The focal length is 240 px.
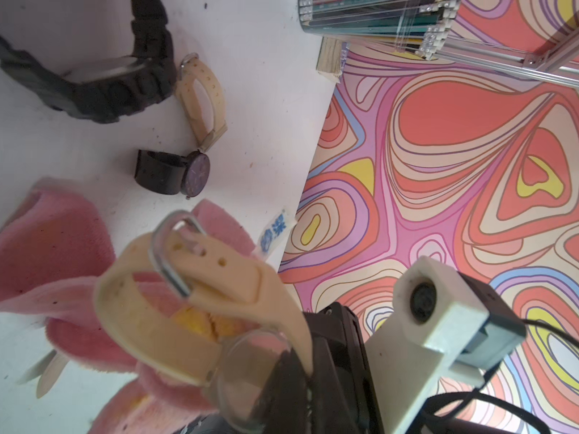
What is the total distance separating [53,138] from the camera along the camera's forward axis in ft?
0.451

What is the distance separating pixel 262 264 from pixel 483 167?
27.33 inches

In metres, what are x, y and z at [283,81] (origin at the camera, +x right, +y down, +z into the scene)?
(-0.008, -0.184, 0.350)

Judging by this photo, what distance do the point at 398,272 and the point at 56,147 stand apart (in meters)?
0.667

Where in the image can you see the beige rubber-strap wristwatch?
[166,331]

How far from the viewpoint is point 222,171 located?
28.8 cm

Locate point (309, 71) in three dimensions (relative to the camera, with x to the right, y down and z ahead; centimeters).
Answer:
(3.7, -24.2, 42.7)

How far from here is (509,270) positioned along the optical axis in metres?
0.553

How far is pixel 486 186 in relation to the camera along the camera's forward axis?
56.2 centimetres

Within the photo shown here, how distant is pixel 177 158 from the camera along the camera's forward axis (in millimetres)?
214

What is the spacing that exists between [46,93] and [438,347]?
20.4cm

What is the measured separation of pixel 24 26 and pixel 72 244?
0.105 meters

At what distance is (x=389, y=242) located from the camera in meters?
0.635

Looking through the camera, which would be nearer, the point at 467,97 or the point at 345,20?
the point at 345,20

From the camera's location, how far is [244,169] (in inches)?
13.15

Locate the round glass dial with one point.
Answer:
[249, 375]

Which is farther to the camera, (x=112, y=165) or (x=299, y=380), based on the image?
(x=112, y=165)

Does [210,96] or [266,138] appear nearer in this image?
[210,96]

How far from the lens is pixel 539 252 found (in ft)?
1.748
